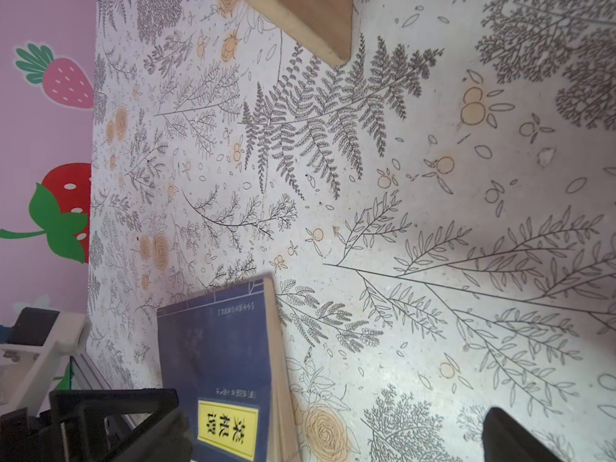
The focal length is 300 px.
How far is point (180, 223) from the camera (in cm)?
30.7
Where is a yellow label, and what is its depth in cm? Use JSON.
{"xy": [228, 421], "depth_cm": 24.2}
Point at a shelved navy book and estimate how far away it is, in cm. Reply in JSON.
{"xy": [222, 360], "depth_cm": 25.3}
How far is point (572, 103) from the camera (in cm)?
12.0
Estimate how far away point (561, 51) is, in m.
0.121
